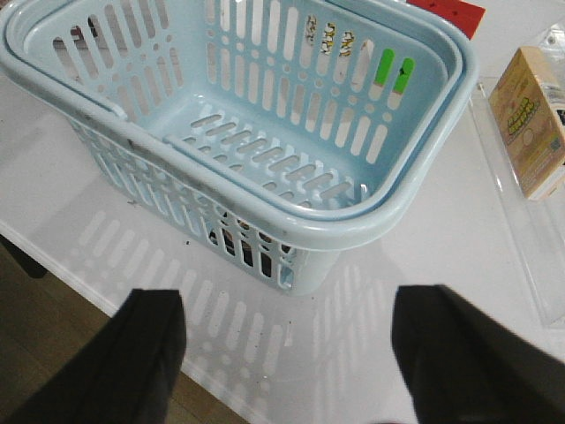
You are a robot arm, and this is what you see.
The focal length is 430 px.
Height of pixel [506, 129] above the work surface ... 2 centimeters
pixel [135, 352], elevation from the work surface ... 30 centimeters
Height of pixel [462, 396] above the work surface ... 31 centimeters
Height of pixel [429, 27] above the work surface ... 19 centimeters
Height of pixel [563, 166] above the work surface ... 7 centimeters
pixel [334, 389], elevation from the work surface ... 0 centimeters
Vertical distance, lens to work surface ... 39 centimeters
